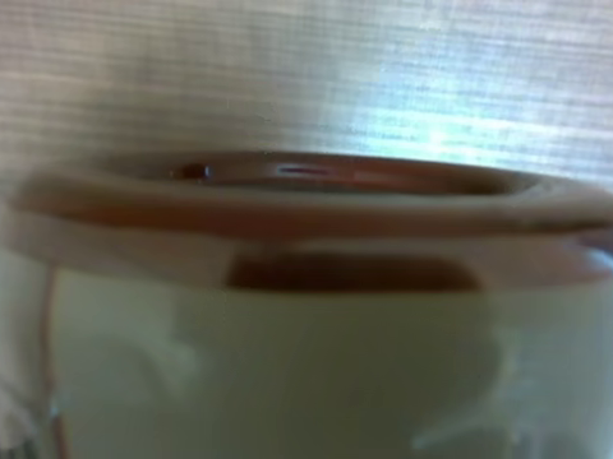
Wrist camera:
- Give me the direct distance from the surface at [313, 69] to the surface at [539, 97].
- Approximately 0.058 metres
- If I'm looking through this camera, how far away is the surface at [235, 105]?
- Approximately 0.103 metres
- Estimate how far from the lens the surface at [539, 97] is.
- Approximately 0.109 metres
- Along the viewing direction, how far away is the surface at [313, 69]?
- Approximately 0.104 metres
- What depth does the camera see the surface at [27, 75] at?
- Approximately 0.099 metres
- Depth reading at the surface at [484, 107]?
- Approximately 0.109 metres
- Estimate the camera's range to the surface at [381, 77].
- Approximately 0.106 metres
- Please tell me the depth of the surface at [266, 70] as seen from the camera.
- Approximately 0.104 metres
